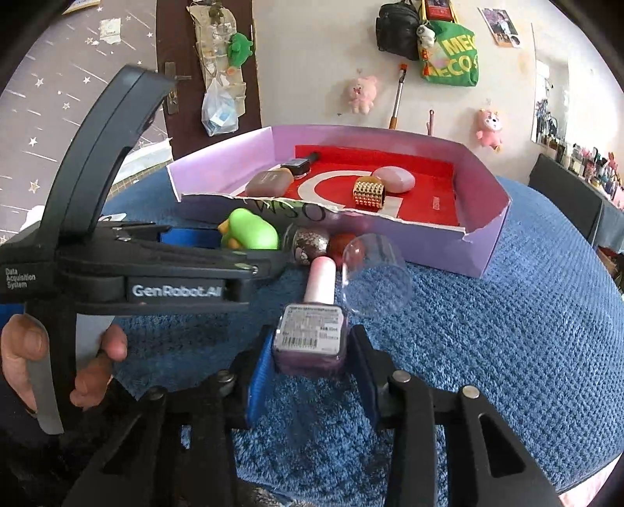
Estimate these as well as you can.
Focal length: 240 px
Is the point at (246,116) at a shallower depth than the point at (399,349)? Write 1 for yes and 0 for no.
0
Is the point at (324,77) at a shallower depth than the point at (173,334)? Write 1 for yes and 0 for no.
0
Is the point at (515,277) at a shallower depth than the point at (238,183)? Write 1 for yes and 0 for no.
1
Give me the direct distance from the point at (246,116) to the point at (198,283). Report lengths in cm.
149.9 cm
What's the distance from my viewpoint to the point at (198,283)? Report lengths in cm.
8.9 cm
